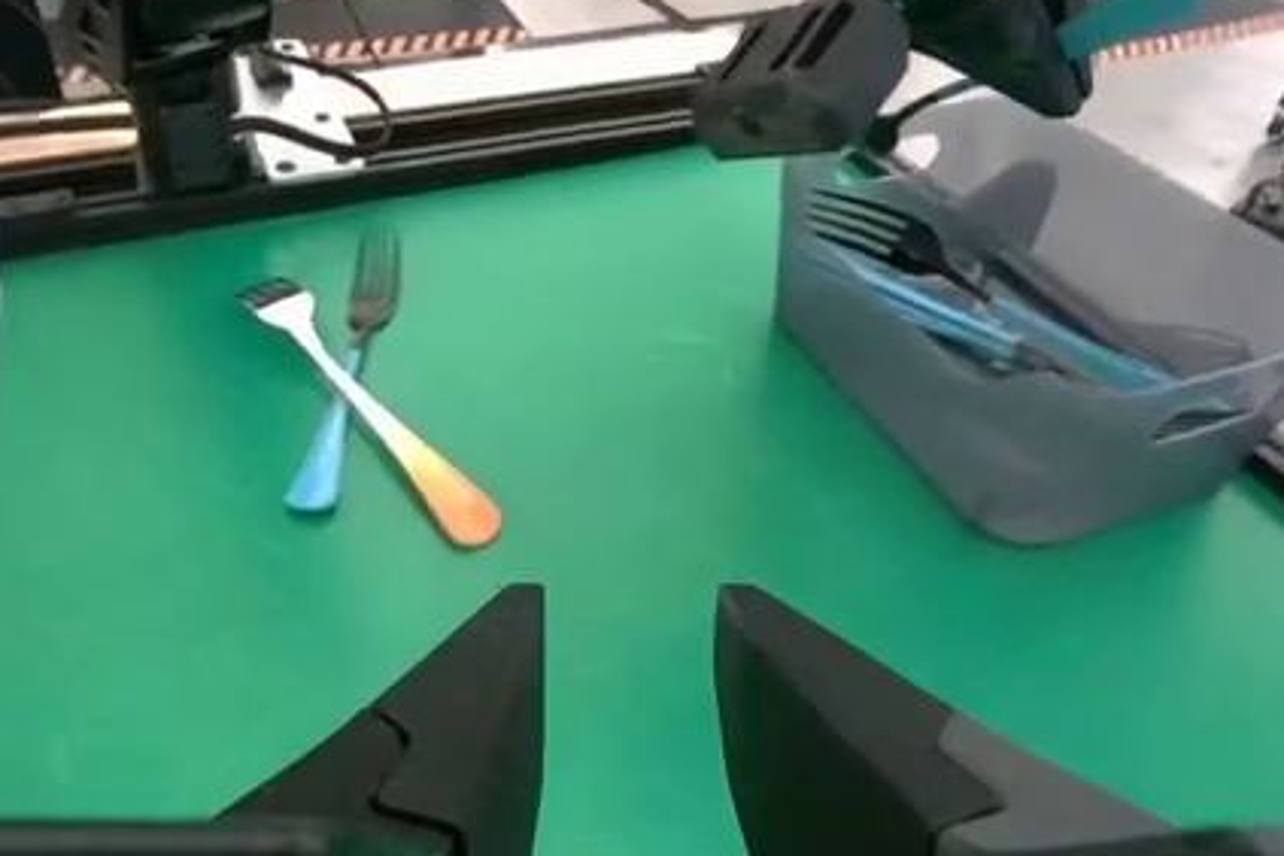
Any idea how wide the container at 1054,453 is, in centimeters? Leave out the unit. 19.6
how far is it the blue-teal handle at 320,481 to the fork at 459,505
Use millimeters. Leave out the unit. 56
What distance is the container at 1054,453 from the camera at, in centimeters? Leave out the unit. 34.0
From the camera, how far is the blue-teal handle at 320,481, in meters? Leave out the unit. 0.381
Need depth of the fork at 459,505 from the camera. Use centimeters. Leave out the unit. 37.3
